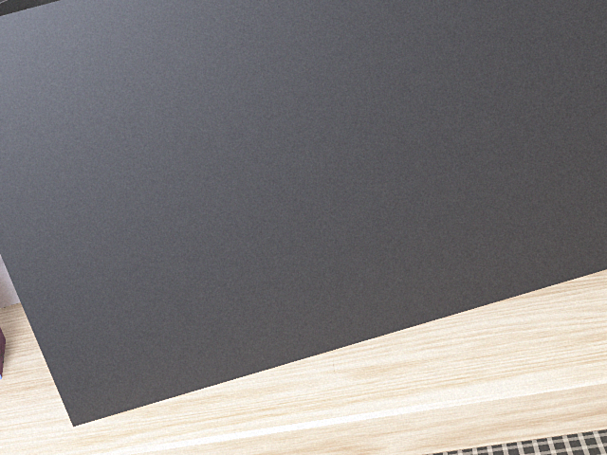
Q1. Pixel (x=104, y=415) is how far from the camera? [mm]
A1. 457 mm

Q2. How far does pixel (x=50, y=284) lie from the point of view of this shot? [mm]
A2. 426 mm

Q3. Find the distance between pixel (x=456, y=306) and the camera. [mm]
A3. 467 mm

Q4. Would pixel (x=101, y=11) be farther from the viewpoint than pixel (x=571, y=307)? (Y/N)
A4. N

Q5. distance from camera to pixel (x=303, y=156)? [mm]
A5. 423 mm

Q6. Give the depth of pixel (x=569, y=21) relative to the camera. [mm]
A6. 420 mm

